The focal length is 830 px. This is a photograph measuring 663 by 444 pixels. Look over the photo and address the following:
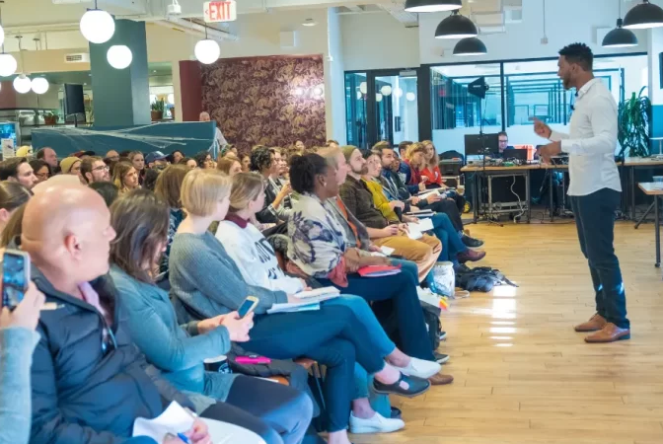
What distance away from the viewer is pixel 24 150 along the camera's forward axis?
429 inches

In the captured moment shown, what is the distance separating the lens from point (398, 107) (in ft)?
53.5

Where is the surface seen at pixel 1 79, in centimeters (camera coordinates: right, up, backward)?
(-699, 302, -1765)

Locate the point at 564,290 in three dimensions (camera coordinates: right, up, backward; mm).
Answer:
(1873, -550, -6672)

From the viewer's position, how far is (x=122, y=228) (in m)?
2.57

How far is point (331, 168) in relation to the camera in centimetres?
441

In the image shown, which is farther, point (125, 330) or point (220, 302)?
point (220, 302)

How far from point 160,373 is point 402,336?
6.31 feet

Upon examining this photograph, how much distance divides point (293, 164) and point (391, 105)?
39.5ft

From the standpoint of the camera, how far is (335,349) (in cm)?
339

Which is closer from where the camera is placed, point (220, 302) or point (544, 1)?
point (220, 302)

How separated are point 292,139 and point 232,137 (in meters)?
1.17

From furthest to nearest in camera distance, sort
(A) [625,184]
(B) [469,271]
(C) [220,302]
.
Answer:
1. (A) [625,184]
2. (B) [469,271]
3. (C) [220,302]

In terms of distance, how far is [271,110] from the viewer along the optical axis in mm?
15050

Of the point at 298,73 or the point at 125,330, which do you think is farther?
the point at 298,73

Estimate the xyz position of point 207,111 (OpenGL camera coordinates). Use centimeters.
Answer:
(-226, 202, -1519)

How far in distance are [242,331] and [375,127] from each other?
13548 millimetres

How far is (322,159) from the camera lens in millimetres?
4402

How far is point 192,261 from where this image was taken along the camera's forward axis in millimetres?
3141

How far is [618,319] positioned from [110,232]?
3.87 m

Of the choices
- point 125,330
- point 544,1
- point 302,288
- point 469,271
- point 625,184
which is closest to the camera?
point 125,330

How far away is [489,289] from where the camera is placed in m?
6.83

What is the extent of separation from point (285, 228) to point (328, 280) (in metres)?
0.61
